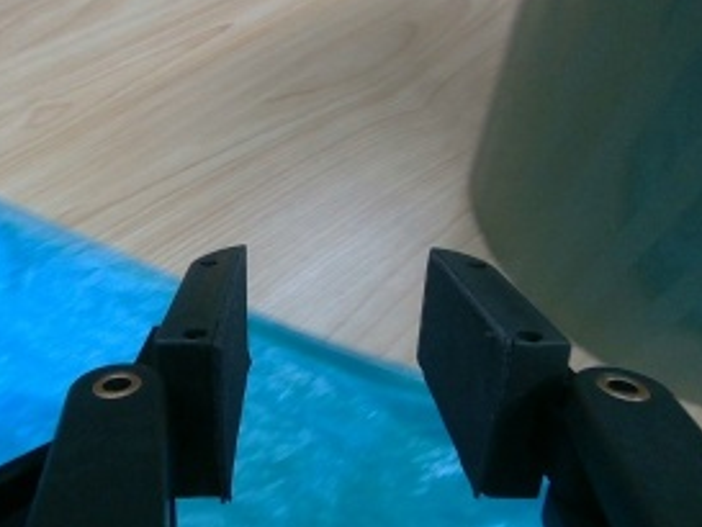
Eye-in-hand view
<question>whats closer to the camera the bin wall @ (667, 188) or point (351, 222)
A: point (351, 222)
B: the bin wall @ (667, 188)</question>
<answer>B: the bin wall @ (667, 188)</answer>
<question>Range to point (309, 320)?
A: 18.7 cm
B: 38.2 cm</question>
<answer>A: 18.7 cm</answer>
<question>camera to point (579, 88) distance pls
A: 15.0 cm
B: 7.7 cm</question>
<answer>A: 15.0 cm</answer>
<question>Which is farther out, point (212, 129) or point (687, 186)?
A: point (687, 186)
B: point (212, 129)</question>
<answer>B: point (212, 129)</answer>
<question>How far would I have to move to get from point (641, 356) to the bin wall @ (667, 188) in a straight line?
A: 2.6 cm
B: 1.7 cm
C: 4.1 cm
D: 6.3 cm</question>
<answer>D: 6.3 cm</answer>
